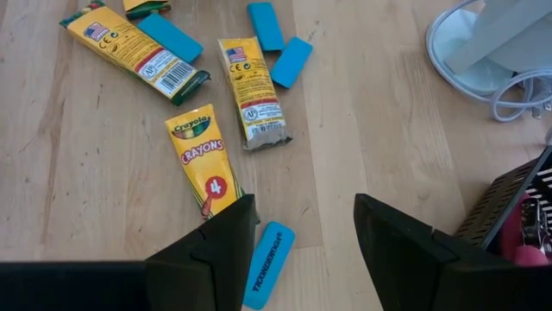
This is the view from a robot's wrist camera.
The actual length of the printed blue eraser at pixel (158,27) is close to 50 mm.
